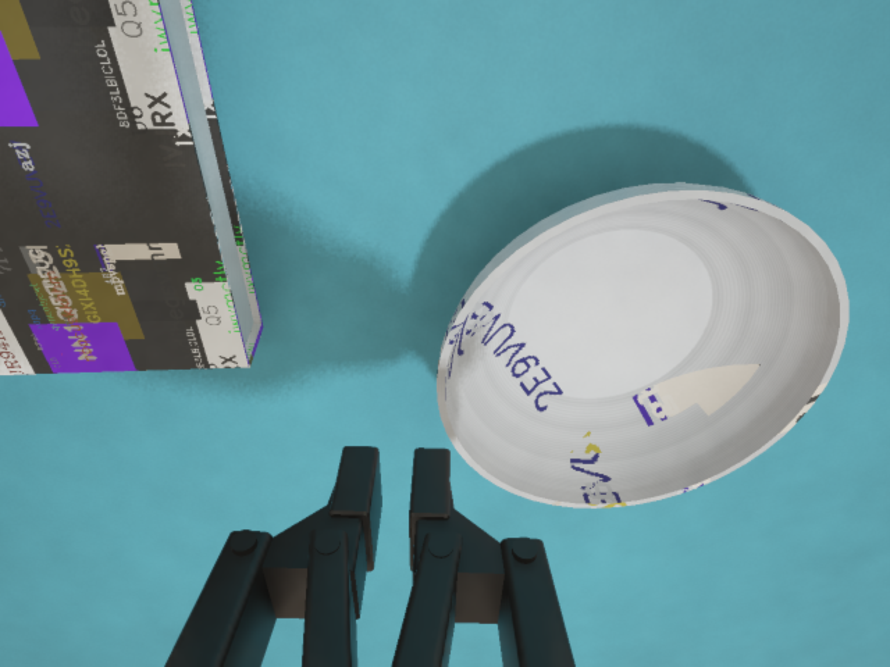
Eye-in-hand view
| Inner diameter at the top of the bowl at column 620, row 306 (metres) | 0.09 m |
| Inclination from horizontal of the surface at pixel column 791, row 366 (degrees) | 64 degrees |
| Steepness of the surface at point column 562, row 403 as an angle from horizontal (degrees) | 34 degrees |
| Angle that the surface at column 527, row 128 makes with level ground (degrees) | 0 degrees |
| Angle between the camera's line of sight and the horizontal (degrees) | 54 degrees |
